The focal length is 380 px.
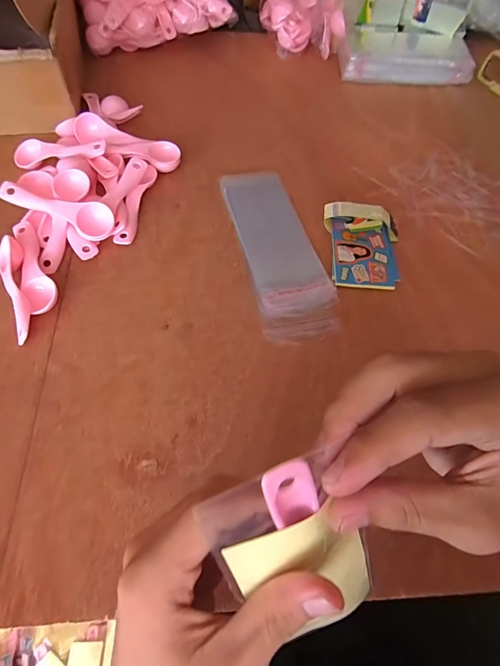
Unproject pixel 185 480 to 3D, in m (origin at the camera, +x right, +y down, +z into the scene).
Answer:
(-0.048, 0.110, 0.282)

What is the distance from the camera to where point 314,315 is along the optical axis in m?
0.36

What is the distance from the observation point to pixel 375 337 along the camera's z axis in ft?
1.17

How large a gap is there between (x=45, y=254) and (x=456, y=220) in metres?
0.45

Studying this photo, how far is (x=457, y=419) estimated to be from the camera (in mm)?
130

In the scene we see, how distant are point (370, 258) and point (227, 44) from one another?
0.47 m

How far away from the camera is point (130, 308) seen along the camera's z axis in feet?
1.16

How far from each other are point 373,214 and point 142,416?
11.94 inches

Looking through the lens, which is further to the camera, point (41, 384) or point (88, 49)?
point (88, 49)

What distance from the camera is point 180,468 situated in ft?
0.94

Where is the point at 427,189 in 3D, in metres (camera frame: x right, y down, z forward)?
(0.216, -0.174, 0.458)

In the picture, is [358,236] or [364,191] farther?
[364,191]

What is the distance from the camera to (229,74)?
57.1 cm

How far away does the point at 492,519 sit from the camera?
14.2cm

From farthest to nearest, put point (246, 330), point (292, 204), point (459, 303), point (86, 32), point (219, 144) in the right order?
point (86, 32) > point (219, 144) > point (292, 204) > point (459, 303) > point (246, 330)

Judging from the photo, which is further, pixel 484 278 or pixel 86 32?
pixel 86 32

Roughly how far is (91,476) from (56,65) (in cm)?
43.8

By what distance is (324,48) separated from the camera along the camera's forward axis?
0.60 m

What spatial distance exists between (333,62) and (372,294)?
0.46m

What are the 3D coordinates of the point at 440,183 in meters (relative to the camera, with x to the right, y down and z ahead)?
(0.236, -0.185, 0.466)

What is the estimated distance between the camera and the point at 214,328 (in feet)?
1.13

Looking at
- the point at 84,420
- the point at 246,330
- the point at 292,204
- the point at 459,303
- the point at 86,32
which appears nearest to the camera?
the point at 84,420

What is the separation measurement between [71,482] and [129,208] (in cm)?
27.5
